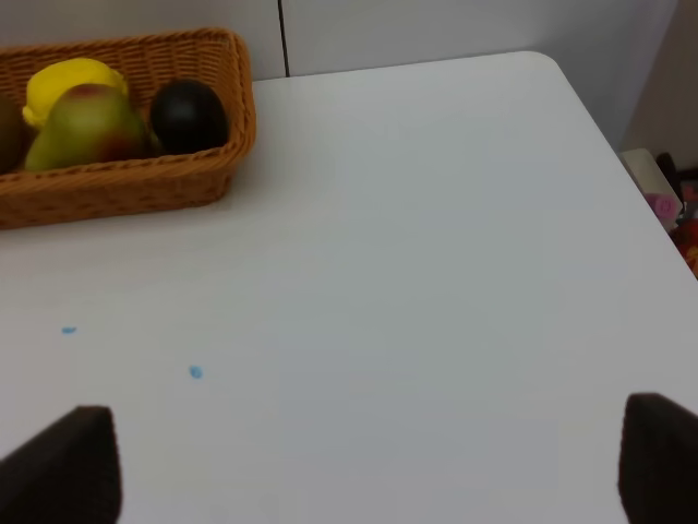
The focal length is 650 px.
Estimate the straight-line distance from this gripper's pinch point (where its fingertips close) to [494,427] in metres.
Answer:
0.32

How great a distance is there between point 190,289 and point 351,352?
0.447 ft

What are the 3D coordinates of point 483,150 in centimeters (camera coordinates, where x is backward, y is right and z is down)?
(-60.4, 12.5, -10.7)

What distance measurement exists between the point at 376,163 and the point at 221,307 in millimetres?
204

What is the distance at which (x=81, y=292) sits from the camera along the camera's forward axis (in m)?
0.50

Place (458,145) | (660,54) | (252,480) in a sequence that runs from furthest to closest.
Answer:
(660,54)
(458,145)
(252,480)

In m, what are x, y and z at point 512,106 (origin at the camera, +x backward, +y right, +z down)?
(-0.650, 0.161, -0.158)

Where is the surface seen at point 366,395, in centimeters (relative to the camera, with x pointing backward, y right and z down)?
(-43.2, 1.3, 8.5)

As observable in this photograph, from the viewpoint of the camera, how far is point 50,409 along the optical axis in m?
0.43

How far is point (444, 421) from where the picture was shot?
41.8 centimetres

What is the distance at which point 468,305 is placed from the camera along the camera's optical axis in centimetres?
48.2

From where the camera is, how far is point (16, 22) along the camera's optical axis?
597mm

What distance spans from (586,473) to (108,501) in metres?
0.34

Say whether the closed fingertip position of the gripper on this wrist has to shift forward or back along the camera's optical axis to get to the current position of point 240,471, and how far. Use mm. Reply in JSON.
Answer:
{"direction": "forward", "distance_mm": 281}

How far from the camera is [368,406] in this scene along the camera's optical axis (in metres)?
0.43

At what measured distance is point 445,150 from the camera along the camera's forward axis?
0.61 meters

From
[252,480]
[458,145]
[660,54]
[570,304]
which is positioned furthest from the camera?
[660,54]

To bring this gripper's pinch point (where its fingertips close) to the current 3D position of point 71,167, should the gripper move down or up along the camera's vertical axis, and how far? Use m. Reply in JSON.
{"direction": "up", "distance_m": 0.103}

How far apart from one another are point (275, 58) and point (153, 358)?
1.152 ft

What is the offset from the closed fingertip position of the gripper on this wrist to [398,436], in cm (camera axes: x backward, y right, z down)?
(-29.2, 2.7, 7.5)

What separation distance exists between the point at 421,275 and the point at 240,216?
0.535 ft

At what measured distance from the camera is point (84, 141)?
19.87 inches

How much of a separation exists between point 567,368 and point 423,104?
0.32m

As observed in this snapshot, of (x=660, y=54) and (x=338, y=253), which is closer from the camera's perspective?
(x=338, y=253)

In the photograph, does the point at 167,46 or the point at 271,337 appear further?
the point at 167,46

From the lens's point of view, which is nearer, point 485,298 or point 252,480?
point 252,480

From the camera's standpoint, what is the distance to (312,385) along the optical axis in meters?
0.44
